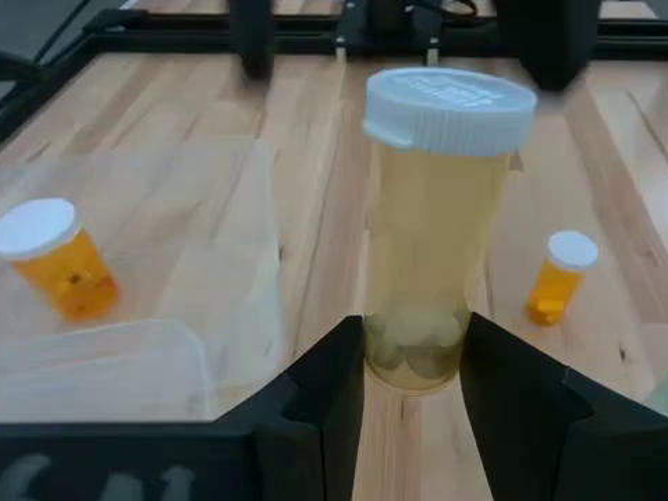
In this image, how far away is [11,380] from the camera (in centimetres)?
22.1

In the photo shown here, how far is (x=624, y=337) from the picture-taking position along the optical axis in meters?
0.268

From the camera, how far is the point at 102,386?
0.770 feet

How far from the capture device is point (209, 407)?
0.257 meters

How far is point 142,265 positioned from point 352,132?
0.735 feet

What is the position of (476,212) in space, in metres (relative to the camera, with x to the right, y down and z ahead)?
(0.025, -0.007, 0.076)

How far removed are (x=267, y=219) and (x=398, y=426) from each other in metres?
0.191

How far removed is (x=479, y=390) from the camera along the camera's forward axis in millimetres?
86

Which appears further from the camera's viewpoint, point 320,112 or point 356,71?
point 356,71

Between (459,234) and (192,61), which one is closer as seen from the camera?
(459,234)

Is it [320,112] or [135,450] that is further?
[320,112]

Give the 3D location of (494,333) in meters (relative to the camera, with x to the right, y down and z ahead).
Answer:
(0.032, 0.017, 0.088)

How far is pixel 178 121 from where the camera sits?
468 mm

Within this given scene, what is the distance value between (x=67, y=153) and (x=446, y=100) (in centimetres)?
46.4

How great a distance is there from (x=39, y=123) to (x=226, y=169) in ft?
0.734

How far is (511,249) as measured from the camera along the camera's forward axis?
324mm

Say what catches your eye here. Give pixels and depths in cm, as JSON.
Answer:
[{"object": "pale medicine bottle", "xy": [437, 228], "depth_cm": 7.7}, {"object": "bin", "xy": [127, 209], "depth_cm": 38.2}]

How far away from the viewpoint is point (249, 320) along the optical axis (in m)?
0.299
